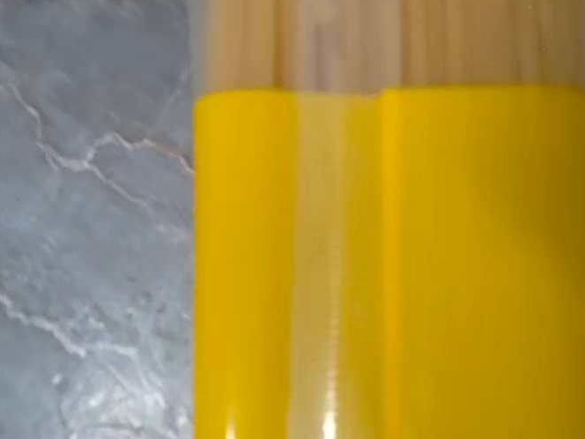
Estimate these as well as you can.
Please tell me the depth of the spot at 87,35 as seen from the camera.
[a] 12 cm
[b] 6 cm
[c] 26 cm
[a]
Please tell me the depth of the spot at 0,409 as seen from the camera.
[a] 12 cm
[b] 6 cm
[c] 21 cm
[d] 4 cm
[a]
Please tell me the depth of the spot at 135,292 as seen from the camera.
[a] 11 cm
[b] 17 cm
[a]
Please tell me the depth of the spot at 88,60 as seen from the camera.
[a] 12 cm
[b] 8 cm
[a]
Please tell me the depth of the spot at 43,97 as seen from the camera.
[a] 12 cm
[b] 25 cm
[a]
